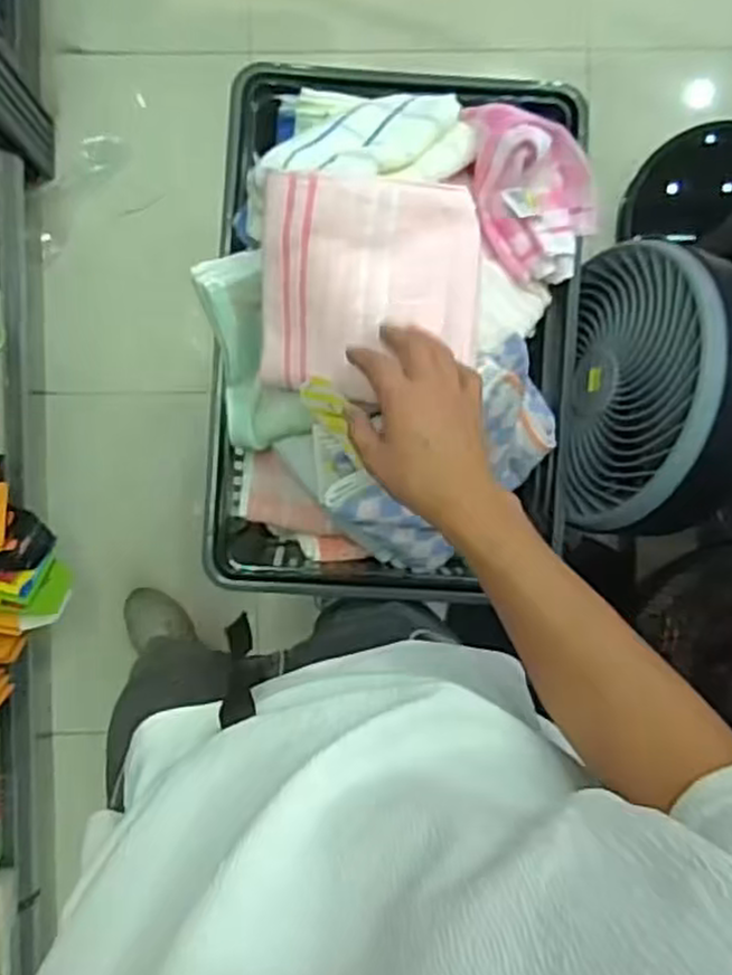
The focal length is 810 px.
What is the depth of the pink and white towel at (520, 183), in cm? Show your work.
Endpoints: (522, 109), (544, 283)
Real size ~ 15.1 cm
Size in the image = sqrt((544 - 522)**2 + (283 - 109)**2) = 175 px
Depth = focal length * real size / size in the image = 810 * 15.1 / 175 = 69.9 cm
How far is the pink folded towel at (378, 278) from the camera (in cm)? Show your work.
Endpoints: (369, 177), (369, 404)
Real size ~ 18.5 cm
Size in the image = 404 - 177 = 227 px
Depth = focal length * real size / size in the image = 810 * 18.5 / 227 = 66.0 cm
